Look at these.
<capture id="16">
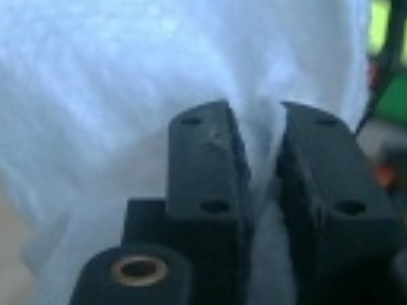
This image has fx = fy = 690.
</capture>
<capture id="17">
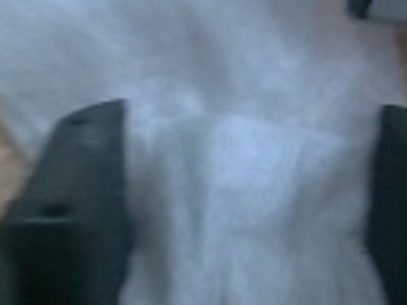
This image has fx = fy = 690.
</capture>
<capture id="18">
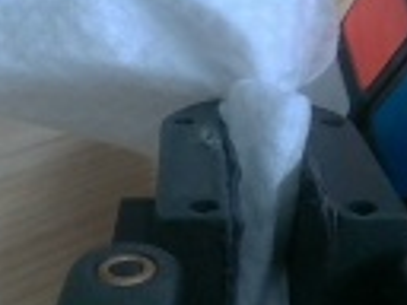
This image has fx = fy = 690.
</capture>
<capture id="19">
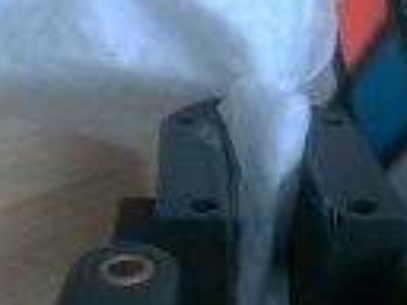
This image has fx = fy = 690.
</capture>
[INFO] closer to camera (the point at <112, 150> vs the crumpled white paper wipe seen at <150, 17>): the crumpled white paper wipe seen at <150, 17>
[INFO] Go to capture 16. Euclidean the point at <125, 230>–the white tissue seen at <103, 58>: 1.4 inches
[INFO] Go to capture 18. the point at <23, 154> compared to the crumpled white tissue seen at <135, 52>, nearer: the crumpled white tissue seen at <135, 52>
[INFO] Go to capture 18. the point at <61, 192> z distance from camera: 6.1 inches
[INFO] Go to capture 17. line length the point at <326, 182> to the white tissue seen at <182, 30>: 1.3 inches
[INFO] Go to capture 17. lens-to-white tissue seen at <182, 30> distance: 4.2 inches
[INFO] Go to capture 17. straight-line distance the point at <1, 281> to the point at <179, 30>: 2.2 inches
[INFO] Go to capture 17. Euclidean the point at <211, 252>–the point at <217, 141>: 0.6 inches
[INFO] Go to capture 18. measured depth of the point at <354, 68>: 3.8 inches
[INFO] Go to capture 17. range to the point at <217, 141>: 3.9 inches
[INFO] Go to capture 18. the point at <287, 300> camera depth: 3.4 inches
